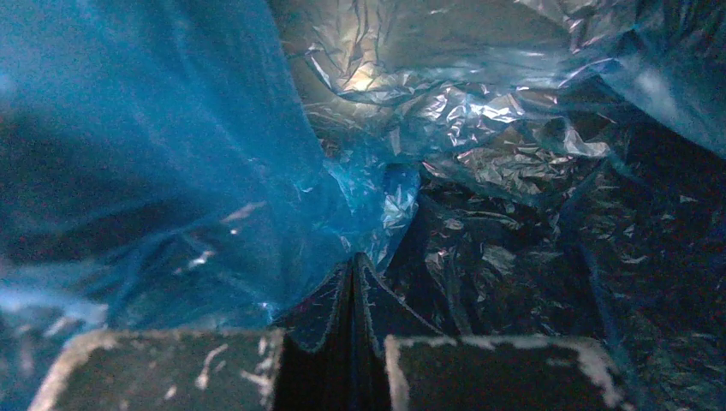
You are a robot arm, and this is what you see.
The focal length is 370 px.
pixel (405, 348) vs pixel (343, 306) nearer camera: Pixel (405, 348)
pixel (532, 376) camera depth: 3.1 cm
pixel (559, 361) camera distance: 3.2 cm
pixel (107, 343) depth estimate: 3.2 cm
